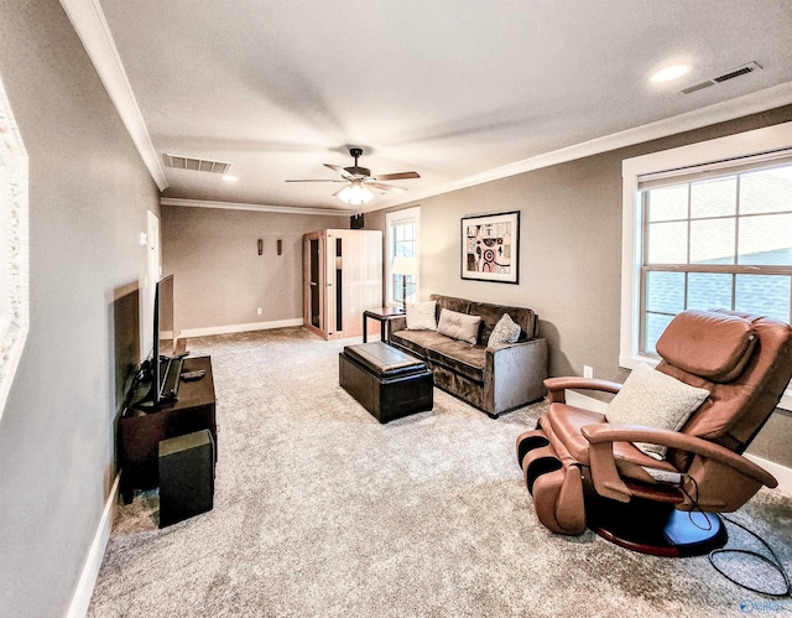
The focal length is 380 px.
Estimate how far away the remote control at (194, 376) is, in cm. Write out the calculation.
Opposite edges: (180, 377), (205, 374)
Real size across the view: about 18.3 cm
Size in pixels = sqrt((205 - 180)^2 + (377 - 374)^2) = 25 px
Distance = focal length * real size / size in pixels = 380 * 18.3 / 25 = 278.2 cm
